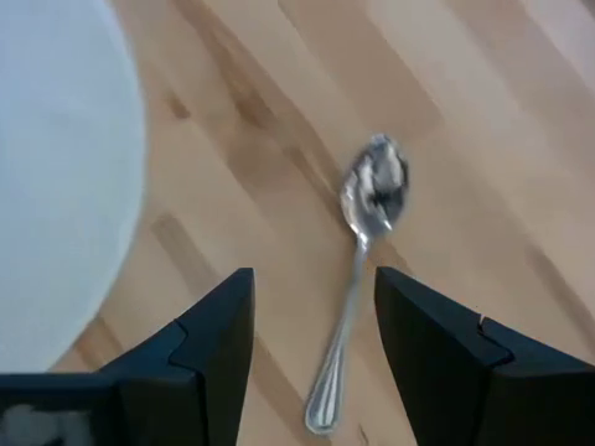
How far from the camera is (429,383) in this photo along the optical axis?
84 mm

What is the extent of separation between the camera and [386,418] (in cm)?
25.3

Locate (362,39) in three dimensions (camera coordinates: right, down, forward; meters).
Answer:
(0.043, -0.122, 0.266)

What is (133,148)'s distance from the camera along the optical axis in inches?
10.09

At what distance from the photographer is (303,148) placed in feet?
0.858

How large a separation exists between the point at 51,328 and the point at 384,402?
21.5cm

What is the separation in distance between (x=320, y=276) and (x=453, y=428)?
0.183m

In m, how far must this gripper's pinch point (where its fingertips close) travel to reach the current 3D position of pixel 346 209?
0.151

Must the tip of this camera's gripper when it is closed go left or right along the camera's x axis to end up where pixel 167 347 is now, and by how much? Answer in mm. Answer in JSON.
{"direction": "left", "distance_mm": 28}

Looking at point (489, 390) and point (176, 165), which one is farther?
point (176, 165)

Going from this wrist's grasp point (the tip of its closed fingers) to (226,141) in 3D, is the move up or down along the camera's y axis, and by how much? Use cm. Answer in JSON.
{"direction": "up", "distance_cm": 7.1}

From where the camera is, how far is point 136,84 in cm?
25.8

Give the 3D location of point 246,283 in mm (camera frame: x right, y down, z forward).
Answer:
(-13, 15, 99)

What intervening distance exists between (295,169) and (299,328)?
0.334 ft

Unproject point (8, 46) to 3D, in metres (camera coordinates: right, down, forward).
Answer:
(-0.193, -0.118, 0.260)

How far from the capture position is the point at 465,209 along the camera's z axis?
10.29 inches

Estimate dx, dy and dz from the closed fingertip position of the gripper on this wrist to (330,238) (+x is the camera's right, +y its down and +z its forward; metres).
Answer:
(0.013, -0.008, 0.149)

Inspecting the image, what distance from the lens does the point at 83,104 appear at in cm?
25.8

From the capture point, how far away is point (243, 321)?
8.6cm

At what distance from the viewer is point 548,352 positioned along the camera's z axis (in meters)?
0.067

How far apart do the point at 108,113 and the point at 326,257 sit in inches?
6.66

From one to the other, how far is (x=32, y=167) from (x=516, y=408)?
29.1 cm

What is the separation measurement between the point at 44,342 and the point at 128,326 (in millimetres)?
53

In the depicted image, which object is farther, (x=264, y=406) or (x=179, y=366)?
(x=264, y=406)

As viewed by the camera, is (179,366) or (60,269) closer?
(179,366)
